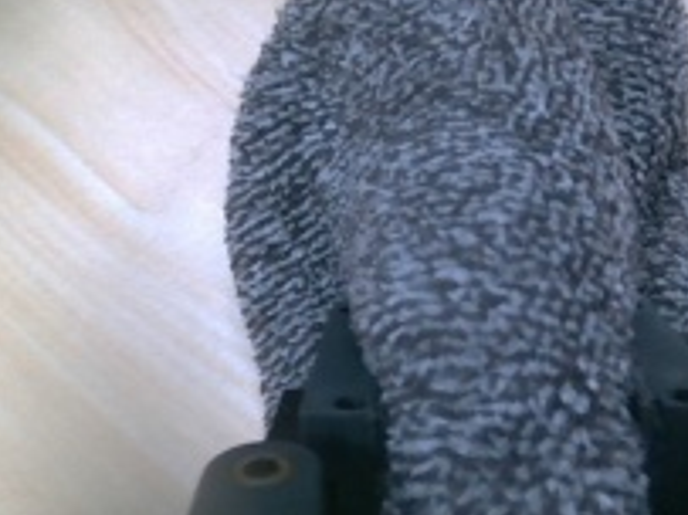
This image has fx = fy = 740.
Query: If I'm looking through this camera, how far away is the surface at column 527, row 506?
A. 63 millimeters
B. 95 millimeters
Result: A. 63 millimeters
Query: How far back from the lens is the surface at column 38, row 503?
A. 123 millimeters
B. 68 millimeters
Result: A. 123 millimeters
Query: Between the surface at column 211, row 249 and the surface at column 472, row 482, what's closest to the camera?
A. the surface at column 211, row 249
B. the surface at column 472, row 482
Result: B. the surface at column 472, row 482
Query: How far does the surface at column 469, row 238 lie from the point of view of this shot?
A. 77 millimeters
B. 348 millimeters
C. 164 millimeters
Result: A. 77 millimeters
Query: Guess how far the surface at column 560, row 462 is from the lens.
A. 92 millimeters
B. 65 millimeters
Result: B. 65 millimeters
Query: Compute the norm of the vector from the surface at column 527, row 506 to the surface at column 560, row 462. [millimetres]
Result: 5 millimeters
